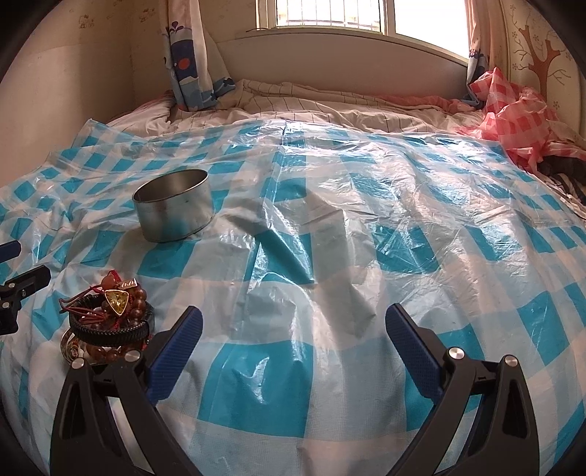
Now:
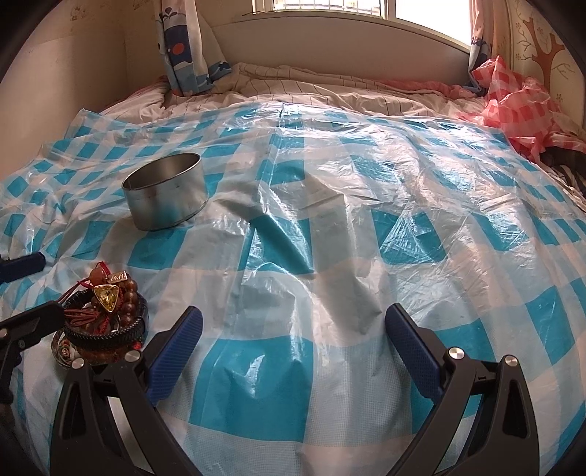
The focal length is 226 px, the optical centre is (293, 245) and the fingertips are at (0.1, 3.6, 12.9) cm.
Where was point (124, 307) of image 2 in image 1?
[132, 312]
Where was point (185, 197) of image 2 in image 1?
[193, 212]
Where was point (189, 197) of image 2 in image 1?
[197, 212]
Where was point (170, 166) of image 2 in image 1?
[178, 181]
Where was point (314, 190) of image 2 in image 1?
[314, 207]
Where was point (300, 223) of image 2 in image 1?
[302, 238]
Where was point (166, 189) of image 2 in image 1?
[175, 203]
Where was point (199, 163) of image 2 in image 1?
[206, 180]
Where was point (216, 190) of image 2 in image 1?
[222, 206]
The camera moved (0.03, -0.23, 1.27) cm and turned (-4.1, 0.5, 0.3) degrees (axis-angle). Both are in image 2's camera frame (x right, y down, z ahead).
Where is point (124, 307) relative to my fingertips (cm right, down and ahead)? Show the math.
Match in image 1: (132, 312)
Lens distortion: too large to triangulate
Depth by eye ≈ 12.1 cm
Right of the camera ≈ -11.9 cm
Down from the camera ≈ 4.3 cm
From the fingertips = (right, down, depth) - fingertips = (-11.9, 4.3, 12.1) - (0.1, 3.6, 12.9) = (-12.0, 0.7, -0.8) cm
Is that point where the fingertips would close? no
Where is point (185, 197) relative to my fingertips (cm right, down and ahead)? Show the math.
Match in image 1: (193, 212)
Lens distortion: too large to triangulate
Depth by eye ≈ 20.1 cm
Right of the camera ≈ -10.6 cm
Down from the camera ≈ -4.8 cm
From the fingertips = (right, down, depth) - fingertips = (-10.6, -4.8, 20.1) - (0.1, 3.6, 12.9) = (-10.7, -8.4, 7.2) cm
Is that point where the fingertips would close? no
